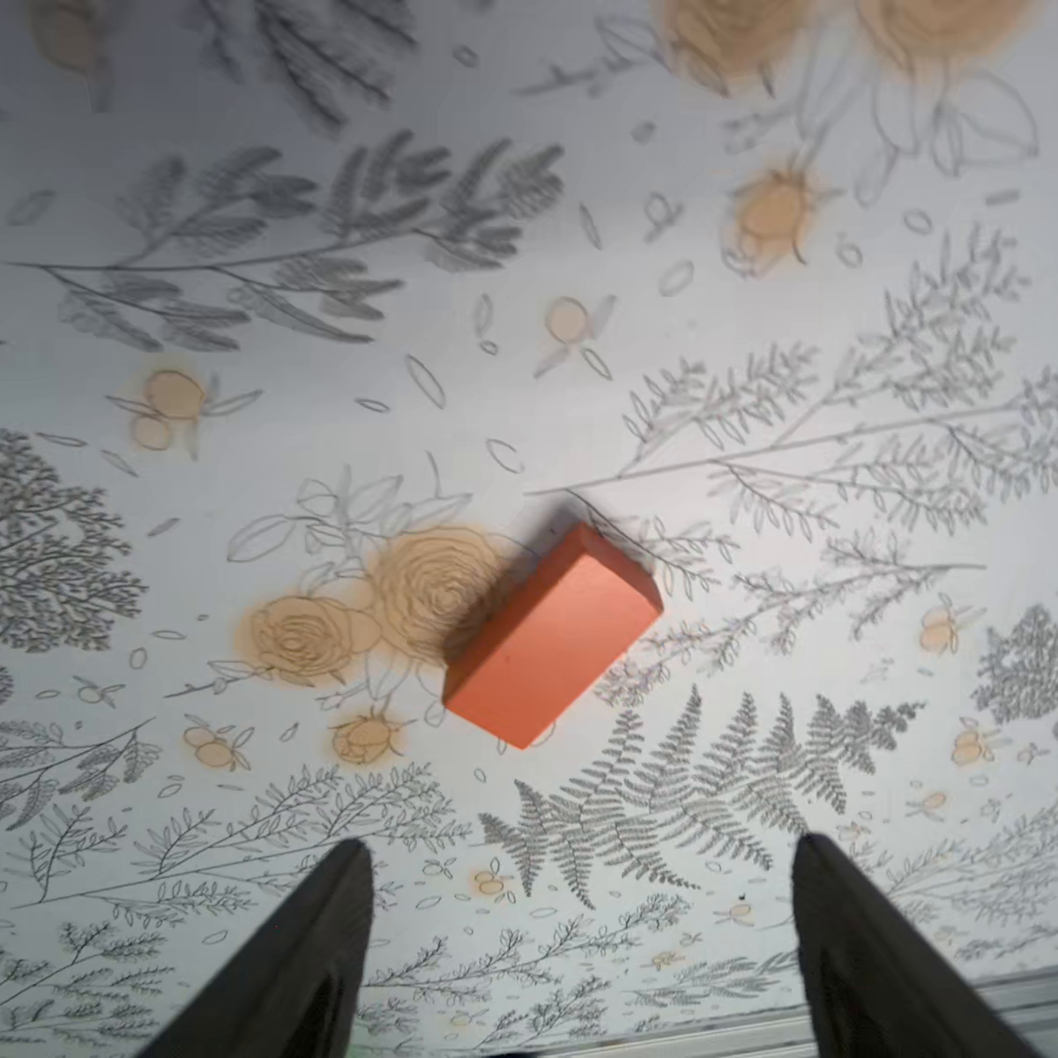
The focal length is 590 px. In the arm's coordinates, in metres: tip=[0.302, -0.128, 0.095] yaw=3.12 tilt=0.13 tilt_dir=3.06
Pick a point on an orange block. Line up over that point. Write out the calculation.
Orange block: at (579, 611)
Spot straight below the gripper: (540, 613)
Gap right in the image ≈ 0.010 m
Gap up in the image ≈ 0.000 m
Image right, in the arm's axes = (cos(yaw), sin(yaw)) = (cos(3.12), sin(3.12)) = (-1.000, 0.022)
Image up, in the arm's axes = (-sin(yaw), cos(yaw)) = (-0.022, -1.000)
Move = gap right × image right + gap up × image up = 0.010 × (-1.000, 0.022) + 0.000 × (-0.022, -1.000) = (-0.010, 0.000) m
Target = tip + move = (0.302, -0.128) + (-0.010, 0.000) = (0.292, -0.128) m
Length of the move = √((-0.010)² + 0.000²) = 0.010 m
Already lined up (within 0.02 m)? 0.010 < 0.02, so yes
